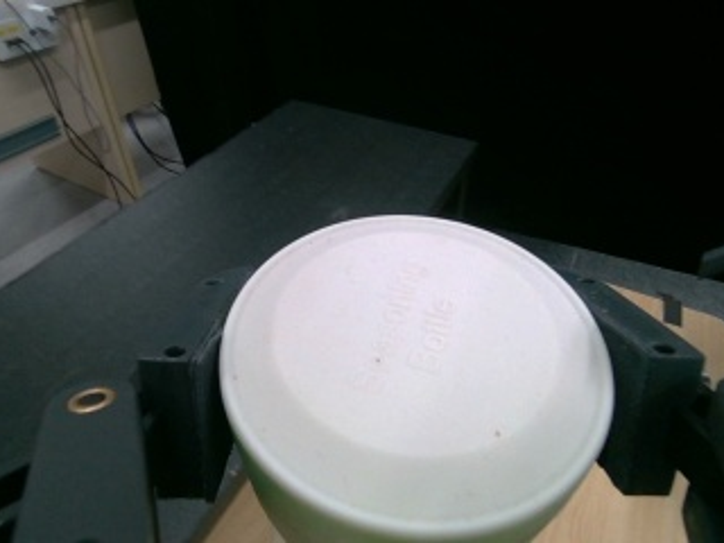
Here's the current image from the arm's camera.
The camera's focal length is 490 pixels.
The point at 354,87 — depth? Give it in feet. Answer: roughly 4.0 feet
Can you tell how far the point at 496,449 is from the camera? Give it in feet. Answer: roughly 0.2 feet
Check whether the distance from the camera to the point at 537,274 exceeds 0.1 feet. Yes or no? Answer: yes
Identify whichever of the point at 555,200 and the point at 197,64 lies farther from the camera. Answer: the point at 197,64
